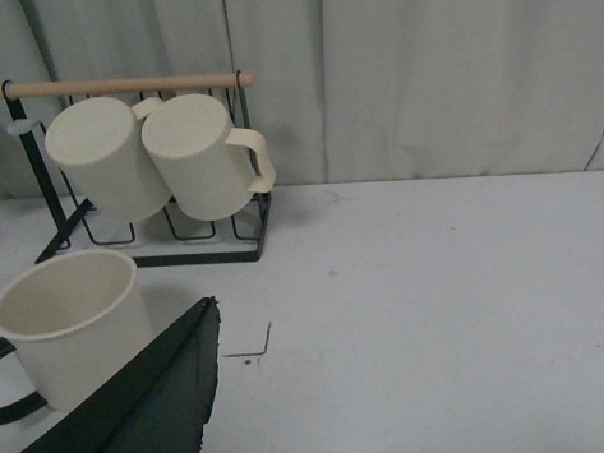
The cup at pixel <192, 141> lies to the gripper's left.
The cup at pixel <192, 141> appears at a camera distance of forty-two centimetres.
